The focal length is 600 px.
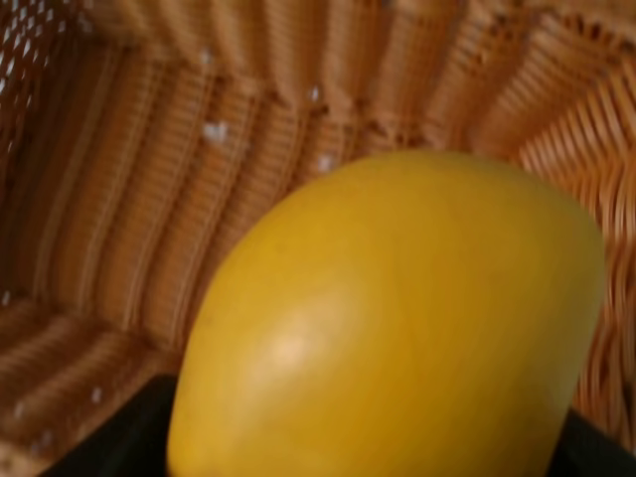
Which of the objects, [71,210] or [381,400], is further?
[71,210]

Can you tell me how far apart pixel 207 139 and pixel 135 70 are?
0.047m

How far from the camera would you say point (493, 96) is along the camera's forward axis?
8.77 inches

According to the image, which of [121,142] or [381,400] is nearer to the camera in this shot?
[381,400]

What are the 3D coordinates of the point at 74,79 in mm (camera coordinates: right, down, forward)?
(-112, -76, 281)

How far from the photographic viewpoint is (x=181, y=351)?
262 millimetres

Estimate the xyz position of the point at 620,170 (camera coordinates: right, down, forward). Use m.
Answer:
(0.096, -0.023, 0.191)

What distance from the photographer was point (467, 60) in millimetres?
213

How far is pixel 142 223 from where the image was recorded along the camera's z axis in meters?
0.272

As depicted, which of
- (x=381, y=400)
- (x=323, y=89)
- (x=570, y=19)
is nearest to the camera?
(x=381, y=400)

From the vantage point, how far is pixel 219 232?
266mm

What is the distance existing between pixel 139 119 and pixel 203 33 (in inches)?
2.19

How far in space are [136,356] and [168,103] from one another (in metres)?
0.114

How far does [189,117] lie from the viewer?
0.273 m

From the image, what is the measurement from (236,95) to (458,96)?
0.098 m

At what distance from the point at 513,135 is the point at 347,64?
7.0 centimetres

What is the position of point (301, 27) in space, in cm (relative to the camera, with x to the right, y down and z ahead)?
(-0.5, -7.9, 22.1)

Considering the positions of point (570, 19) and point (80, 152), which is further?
point (80, 152)

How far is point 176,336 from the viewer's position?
0.263 metres

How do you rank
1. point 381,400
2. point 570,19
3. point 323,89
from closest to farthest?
point 381,400
point 570,19
point 323,89

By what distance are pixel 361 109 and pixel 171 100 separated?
8.8 centimetres

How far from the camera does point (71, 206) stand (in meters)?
0.277

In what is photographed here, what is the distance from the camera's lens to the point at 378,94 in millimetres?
242
